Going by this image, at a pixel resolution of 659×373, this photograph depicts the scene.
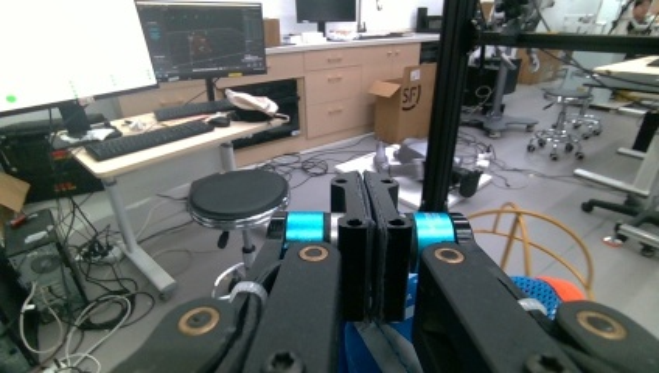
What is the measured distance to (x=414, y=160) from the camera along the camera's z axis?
7.047 feet

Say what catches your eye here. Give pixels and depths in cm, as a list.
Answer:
- monitor [199,39]: 149.6 cm

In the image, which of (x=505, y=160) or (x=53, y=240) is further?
(x=505, y=160)

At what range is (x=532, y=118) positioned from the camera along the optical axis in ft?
10.829

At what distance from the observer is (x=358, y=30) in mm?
3161

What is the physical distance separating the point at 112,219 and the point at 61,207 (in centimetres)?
46.3

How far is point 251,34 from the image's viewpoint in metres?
1.606

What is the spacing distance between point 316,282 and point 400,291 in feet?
0.106

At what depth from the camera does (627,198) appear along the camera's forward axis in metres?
1.996

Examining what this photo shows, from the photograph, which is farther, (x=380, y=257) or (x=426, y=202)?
(x=426, y=202)

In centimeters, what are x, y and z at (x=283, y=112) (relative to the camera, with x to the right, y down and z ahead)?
(-36.0, -57.8, 264.9)

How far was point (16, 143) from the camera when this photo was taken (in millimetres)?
1998

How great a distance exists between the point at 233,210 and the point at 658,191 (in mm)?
2157

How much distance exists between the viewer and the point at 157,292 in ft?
4.707

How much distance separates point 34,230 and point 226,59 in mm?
1049

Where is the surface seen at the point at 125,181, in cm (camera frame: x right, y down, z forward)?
(-94.0, -2.5, 154.3)

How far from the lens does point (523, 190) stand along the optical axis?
7.172ft
